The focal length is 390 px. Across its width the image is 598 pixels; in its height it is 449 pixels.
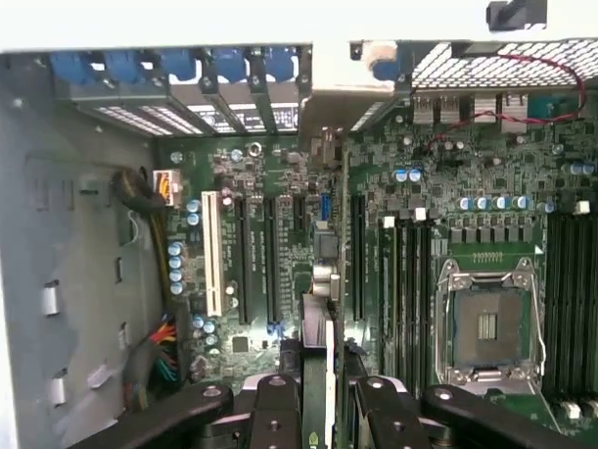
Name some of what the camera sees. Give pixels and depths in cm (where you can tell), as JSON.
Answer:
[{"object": "motherboard", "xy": [479, 198], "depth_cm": 26.8}, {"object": "gpu", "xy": [320, 383]}]

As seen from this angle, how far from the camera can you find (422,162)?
27.3 cm

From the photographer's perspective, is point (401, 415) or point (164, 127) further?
point (164, 127)

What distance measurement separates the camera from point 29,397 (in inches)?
5.59

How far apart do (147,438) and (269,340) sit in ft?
0.671

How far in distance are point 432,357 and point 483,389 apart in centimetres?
4.2

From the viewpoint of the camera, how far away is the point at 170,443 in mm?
85

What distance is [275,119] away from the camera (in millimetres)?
225

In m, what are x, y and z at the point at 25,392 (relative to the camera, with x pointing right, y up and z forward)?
(-0.100, -0.062, 0.140)

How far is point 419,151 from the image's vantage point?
260 mm

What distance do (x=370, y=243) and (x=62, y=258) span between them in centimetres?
18.9

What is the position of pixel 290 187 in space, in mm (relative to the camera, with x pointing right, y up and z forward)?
(-6, 26, 274)

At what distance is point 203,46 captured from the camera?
0.122m

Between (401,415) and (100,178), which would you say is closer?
(401,415)

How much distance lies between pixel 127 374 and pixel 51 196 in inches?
4.35

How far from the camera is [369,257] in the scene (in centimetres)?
27.6

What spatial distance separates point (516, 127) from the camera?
24.3cm

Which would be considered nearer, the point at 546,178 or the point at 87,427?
the point at 87,427
